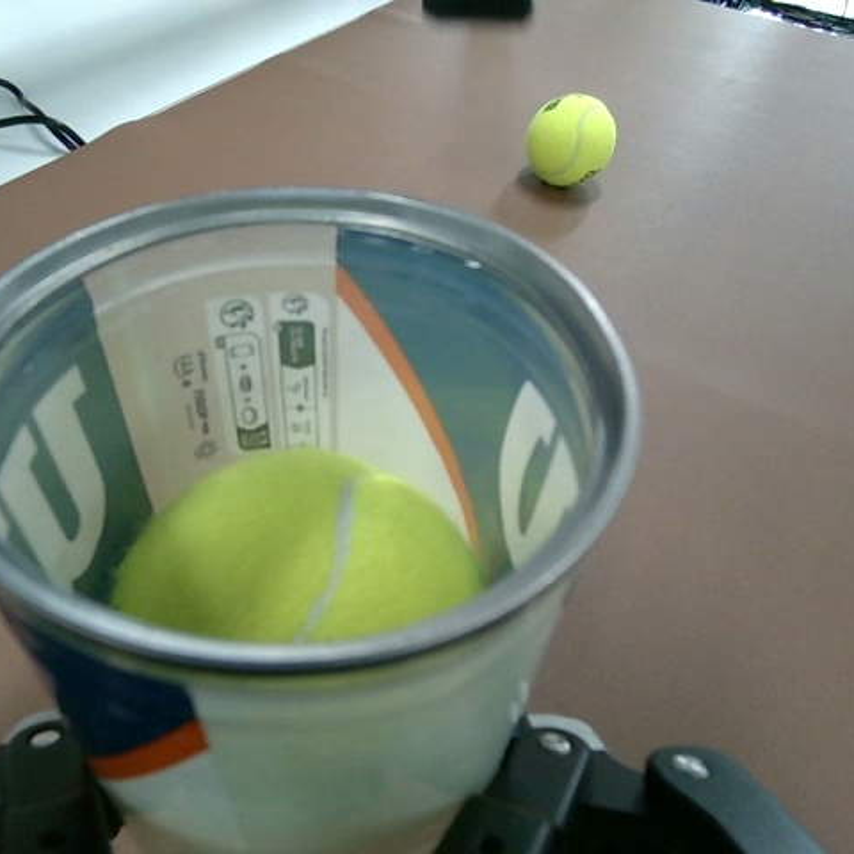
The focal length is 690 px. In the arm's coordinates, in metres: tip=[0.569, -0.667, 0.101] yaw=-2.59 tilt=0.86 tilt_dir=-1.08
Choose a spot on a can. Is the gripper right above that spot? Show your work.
Can: pixel (315, 757)
Going straight down, the gripper lands at: (312, 695)
Gap right in the picture ~ 0.001 m
Gap up in the picture ~ -0.040 m
Picture right, in the arm's axes = (cos(yaw), sin(yaw)) = (cos(-2.59), sin(-2.59)) = (-0.852, -0.524)
Picture up, in the arm's axes = (-sin(yaw), cos(yaw)) = (0.524, -0.852)
Move = gap right * picture right + gap up * picture up = 0.001 * (-0.852, -0.524) + (-0.040) * (0.524, -0.852) = (-0.022, 0.034) m
Target = tip + move = (0.569, -0.667) + (-0.022, 0.034) = (0.547, -0.633) m
Distance to move = sqrt((-0.022)**2 + 0.034**2) = 0.040 m
Lined up (within 0.02 m)? 0.040 >= 0.02, so no
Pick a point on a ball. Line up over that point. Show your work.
Ball: pixel (299, 550)
Going straight down, the gripper lands at: (312, 695)
Gap right in the picture ~ -0.004 m
Gap up in the picture ~ 0.017 m
Picture right, in the arm's axes = (cos(yaw), sin(yaw)) = (cos(-2.59), sin(-2.59)) = (-0.852, -0.524)
Picture up, in the arm's axes = (-sin(yaw), cos(yaw)) = (0.524, -0.852)
Move = gap right * picture right + gap up * picture up = -0.004 * (-0.852, -0.524) + 0.017 * (0.524, -0.852) = (0.012, -0.012) m
Target = tip + move = (0.569, -0.667) + (0.012, -0.012) = (0.581, -0.679) m
Distance to move = sqrt(0.012**2 + (-0.012)**2) = 0.017 m
Lined up to begin with (within 0.02 m)? 0.017 < 0.02, so yes
